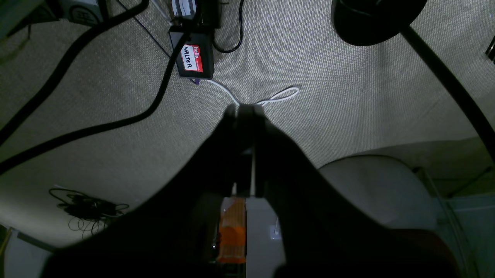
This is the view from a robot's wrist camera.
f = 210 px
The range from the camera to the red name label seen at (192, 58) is 55 centimetres.
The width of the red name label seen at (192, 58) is 5 centimetres.
